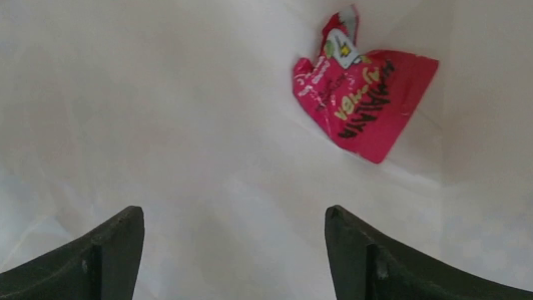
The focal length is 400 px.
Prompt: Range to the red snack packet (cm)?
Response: About 28.7 centimetres

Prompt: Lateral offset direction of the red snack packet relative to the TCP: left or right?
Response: Right

